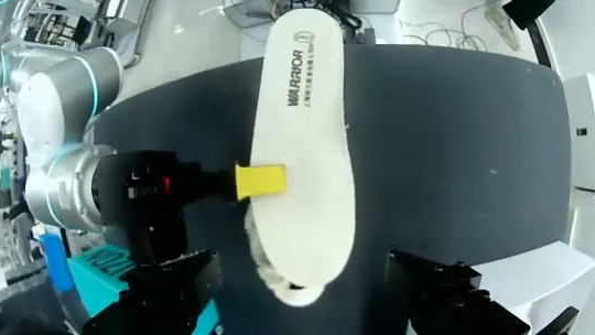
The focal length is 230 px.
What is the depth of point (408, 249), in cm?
32.1
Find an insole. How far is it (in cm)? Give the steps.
Pixel: (301, 134)
Endpoints: (251, 149), (347, 147)
Size in the image = √((347 - 251)² + (149 - 147)²) = 96 px
Actual size ≈ 7.5 cm
Distance from the camera = focal length × actual size / size in the image = 230 × 7.5 / 96 = 18.0 cm
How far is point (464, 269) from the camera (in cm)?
6.8
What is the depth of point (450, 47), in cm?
28.2
